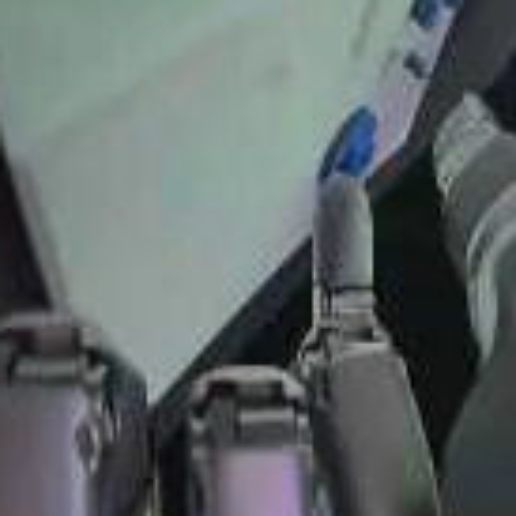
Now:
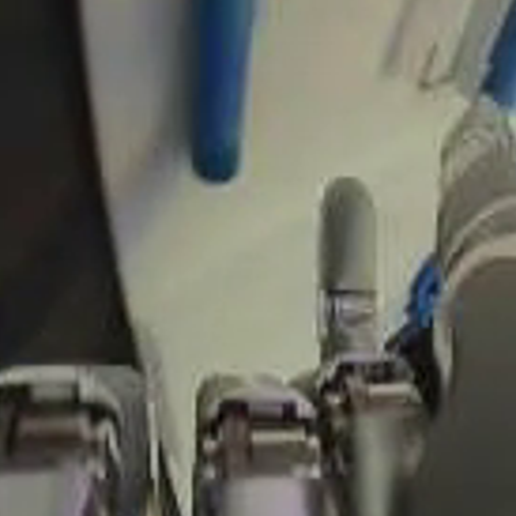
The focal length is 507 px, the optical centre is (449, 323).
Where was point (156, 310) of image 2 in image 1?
[34, 147]
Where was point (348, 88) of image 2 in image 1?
out of view
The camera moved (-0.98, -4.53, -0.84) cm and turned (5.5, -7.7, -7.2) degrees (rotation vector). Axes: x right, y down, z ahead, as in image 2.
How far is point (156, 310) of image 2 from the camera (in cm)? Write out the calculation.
Same point in image 1: (34, 147)
Lens distortion: too large to triangulate
Depth by eye: about 15.8 cm
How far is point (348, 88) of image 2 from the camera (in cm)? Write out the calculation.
Same point in image 1: out of view, so can't triangulate
Depth by eye: about 17.0 cm
